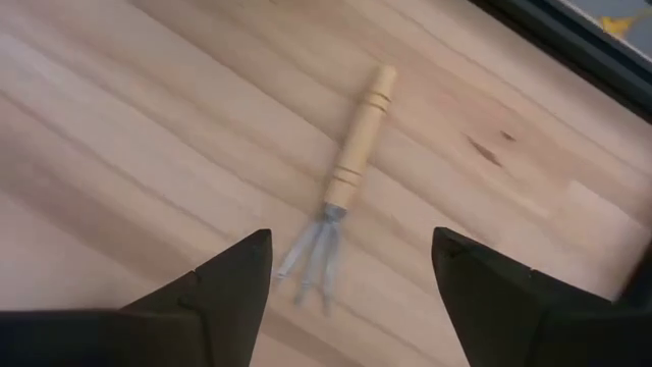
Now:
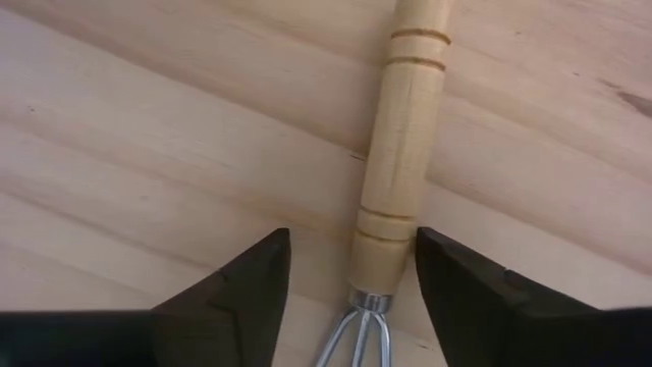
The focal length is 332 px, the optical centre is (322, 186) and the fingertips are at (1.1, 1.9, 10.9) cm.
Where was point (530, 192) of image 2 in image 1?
[421, 178]
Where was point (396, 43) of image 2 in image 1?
[366, 95]
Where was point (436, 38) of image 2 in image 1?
[384, 97]
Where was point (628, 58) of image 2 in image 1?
[476, 126]
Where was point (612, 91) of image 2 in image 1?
[467, 139]
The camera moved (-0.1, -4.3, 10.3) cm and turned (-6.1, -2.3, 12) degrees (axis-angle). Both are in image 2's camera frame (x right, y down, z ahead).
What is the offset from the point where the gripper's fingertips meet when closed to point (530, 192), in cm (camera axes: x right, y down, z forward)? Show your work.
Same point in image 1: (421, 178)
Lens distortion: small
Corrected for the turn = (421, 178) rotated by (6.1, 2.3, -12) degrees = (429, 120)
Disparity in x = 429 - 530 = -101 px
Pixels from centre = 429 - 322 = 107 px
Depth = (focal length × move right - pixels from centre × move ahead) / disparity = (332 × (-0.1) - 107 × 10.3) / (-101) = (-33.2 - 1102.1) / (-101) = -1135.3 / (-101) = 11.2 cm
Right of the camera = (x - centre x) × depth / focal length = (530 - 322) × 11.2 / 332 = 7.0 cm
Down from the camera = (y - centre y) × depth / focal length = (192 - 186) × 11.2 / 332 = 0.2 cm
From the fingertips = (right, down, depth) - fingertips = (7.0, 0.2, 11.2) - (1.1, 1.9, 10.9) = (5.9, -1.7, 0.3) cm
Between the fingers? no
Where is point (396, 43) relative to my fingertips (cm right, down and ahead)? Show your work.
Same point in image 1: (366, 95)
Lens distortion: small
Corrected for the turn = (366, 95) rotated by (6.1, 2.3, -12) degrees = (357, 46)
Disparity in x = 357 - 396 = -39 px
Pixels from centre = 357 - 322 = 35 px
Depth = (focal length × move right - pixels from centre × move ahead) / disparity = (332 × (-0.1) - 35 × 10.3) / (-39) = (-33.2 - 360.5) / (-39) = -393.7 / (-39) = 10.1 cm
Right of the camera = (x - centre x) × depth / focal length = (396 - 322) × 10.1 / 332 = 2.3 cm
Down from the camera = (y - centre y) × depth / focal length = (43 - 186) × 10.1 / 332 = -4.4 cm
From the fingertips = (right, down, depth) - fingertips = (2.3, -4.4, 10.1) - (1.1, 1.9, 10.9) = (1.2, -6.3, -0.8) cm
Between the fingers? no
